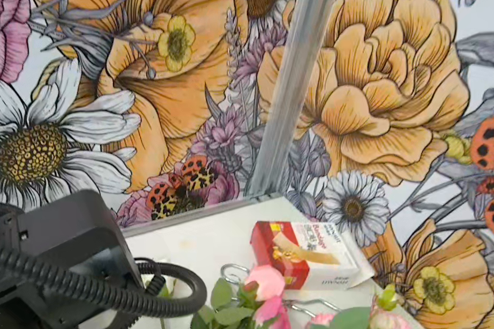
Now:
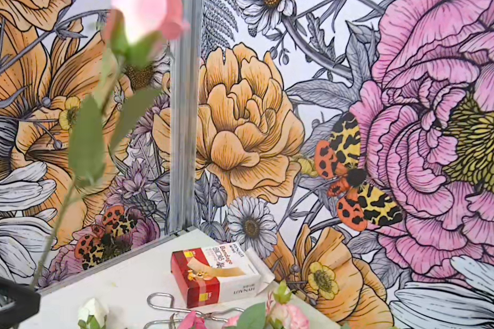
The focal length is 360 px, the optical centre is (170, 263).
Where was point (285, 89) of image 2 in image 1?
[457, 41]
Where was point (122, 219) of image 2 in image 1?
[203, 171]
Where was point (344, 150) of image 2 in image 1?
out of view
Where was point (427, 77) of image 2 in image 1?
out of view
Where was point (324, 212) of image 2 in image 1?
[465, 211]
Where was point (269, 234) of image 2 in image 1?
[376, 221]
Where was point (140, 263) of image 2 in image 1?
[215, 226]
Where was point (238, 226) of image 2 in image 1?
[336, 204]
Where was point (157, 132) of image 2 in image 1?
[263, 75]
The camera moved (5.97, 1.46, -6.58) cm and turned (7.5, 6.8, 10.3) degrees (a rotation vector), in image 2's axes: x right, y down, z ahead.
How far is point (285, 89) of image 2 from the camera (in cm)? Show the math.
Same point in image 1: (457, 41)
Lens distortion: small, but non-square pixels can throw off triangulation
Depth by eye: about 54.2 cm
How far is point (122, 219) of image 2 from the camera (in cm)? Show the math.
Same point in image 1: (203, 171)
Lens distortion: small, but non-square pixels can throw off triangulation
Depth by eye: about 74.9 cm
